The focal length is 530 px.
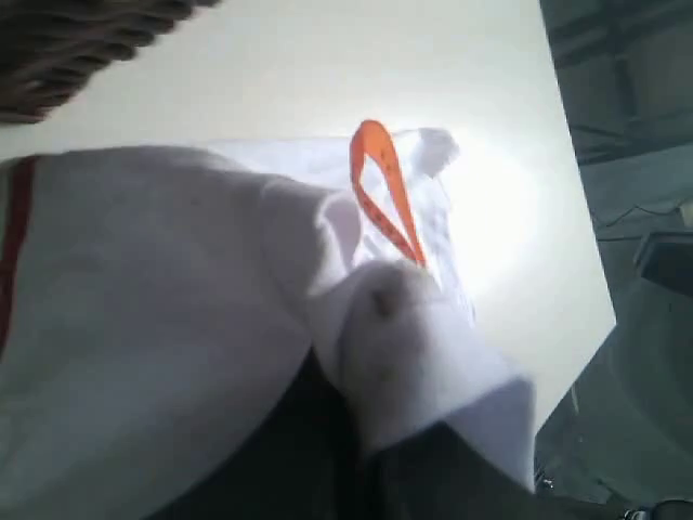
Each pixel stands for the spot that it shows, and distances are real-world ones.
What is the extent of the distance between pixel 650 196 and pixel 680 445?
971 mm

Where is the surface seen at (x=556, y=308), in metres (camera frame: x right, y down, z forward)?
(0.268, 0.091, 0.679)

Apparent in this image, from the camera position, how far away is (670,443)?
2101mm

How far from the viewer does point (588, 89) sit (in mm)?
2192

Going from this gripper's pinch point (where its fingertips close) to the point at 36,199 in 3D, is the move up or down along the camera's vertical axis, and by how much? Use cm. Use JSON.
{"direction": "up", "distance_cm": 4.9}

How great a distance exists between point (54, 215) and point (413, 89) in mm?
369

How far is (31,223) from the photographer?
247 millimetres

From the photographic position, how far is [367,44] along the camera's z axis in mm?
482

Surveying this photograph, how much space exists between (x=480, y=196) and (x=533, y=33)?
348 millimetres

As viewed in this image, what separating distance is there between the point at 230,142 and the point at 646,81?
2157 millimetres

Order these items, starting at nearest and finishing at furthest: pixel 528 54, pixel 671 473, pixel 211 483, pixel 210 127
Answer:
pixel 211 483, pixel 210 127, pixel 528 54, pixel 671 473

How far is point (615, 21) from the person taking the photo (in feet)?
6.802

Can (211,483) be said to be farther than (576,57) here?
No

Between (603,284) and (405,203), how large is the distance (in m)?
0.501

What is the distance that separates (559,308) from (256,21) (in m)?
0.516

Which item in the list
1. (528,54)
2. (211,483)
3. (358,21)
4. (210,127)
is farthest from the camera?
(528,54)

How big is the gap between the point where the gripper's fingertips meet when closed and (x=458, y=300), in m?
0.406

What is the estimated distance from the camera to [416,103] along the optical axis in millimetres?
526

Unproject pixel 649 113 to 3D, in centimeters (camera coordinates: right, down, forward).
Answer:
(116.0, -46.8, 205.2)

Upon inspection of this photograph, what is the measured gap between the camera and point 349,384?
0.092 m

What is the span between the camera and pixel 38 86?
23.7cm

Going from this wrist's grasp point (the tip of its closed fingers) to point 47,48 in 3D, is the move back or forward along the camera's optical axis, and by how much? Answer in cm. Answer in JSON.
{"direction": "forward", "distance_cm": 7.5}

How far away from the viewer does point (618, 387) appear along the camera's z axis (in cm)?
222.1

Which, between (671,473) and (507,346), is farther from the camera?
(671,473)

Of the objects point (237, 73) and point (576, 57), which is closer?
point (237, 73)

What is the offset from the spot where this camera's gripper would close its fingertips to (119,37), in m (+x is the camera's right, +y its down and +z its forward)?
(-0.088, -0.108, 0.087)

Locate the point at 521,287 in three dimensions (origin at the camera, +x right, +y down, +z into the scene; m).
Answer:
(0.205, 0.060, 0.622)
